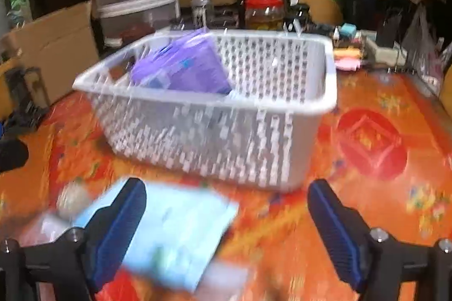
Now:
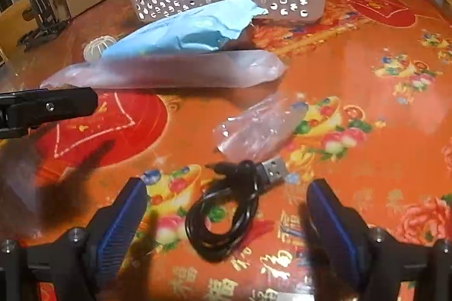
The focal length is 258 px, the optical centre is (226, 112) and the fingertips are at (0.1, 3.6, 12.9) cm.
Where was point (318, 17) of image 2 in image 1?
[301, 181]
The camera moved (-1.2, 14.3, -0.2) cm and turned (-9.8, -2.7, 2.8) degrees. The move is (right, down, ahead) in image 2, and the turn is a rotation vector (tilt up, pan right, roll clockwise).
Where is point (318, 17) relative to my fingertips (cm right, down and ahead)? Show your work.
Match in image 1: (301, 181)
Lens distortion: too large to triangulate
Depth by eye ≈ 28.0 cm
Right of the camera ≈ 11.1 cm
Down from the camera ≈ -11.4 cm
From the fingertips = (right, down, depth) - fingertips = (11.1, -11.4, 28.0) - (0.1, 3.6, 12.9) = (11.0, -15.0, 15.1) cm
Between the fingers? no
